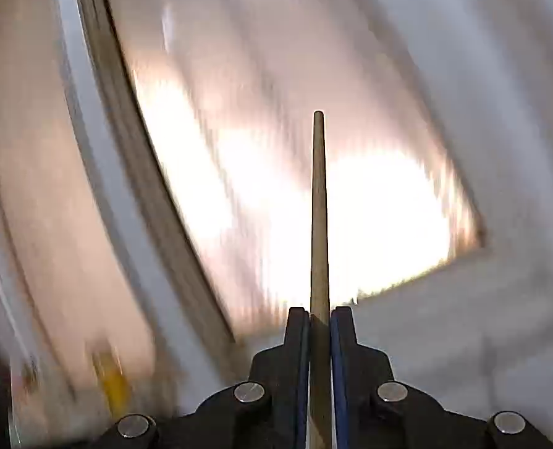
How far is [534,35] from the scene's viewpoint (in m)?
0.166

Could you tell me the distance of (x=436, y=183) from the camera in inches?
13.42

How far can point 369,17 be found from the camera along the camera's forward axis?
1.116ft

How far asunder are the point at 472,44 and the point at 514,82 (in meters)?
0.044

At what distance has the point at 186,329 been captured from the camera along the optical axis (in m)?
0.363

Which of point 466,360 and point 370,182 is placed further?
point 370,182

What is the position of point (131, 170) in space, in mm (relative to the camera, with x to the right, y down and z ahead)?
(-152, -55, 373)

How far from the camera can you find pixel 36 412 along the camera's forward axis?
401mm

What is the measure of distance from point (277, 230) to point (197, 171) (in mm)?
120

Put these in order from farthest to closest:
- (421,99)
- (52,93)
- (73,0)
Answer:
(52,93) → (73,0) → (421,99)

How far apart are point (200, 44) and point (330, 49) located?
0.164 meters

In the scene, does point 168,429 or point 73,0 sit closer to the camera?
point 168,429

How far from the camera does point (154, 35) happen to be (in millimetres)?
443

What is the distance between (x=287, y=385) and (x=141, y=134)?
42.2 centimetres

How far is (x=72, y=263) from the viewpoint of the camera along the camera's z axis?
1.581 ft

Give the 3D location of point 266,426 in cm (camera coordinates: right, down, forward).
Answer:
(-0.3, 4.4, 7.5)

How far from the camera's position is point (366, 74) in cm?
35.1

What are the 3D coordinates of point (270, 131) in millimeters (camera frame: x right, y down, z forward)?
(-7, -99, 400)

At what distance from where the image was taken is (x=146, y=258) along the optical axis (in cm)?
36.9

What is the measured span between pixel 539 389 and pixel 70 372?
25.56 inches

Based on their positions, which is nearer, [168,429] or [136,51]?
[168,429]

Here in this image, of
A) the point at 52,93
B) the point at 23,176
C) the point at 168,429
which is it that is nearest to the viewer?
the point at 168,429

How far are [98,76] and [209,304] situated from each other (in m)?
0.293
